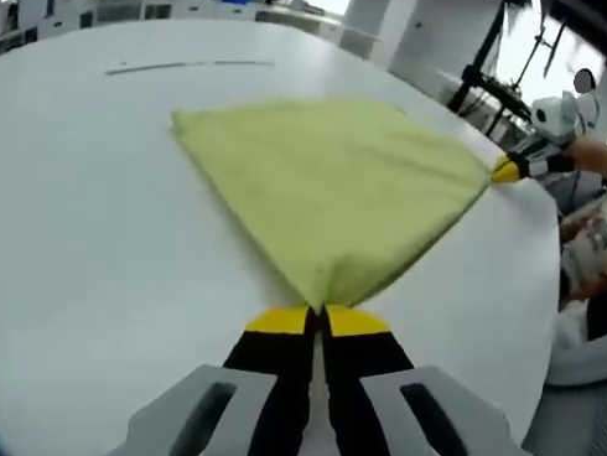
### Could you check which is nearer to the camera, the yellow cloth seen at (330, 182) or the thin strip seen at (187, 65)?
the yellow cloth

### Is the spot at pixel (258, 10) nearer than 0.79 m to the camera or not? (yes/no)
no

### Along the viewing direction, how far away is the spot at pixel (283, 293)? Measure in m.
about 0.137 m

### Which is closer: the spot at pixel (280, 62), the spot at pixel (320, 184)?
the spot at pixel (320, 184)

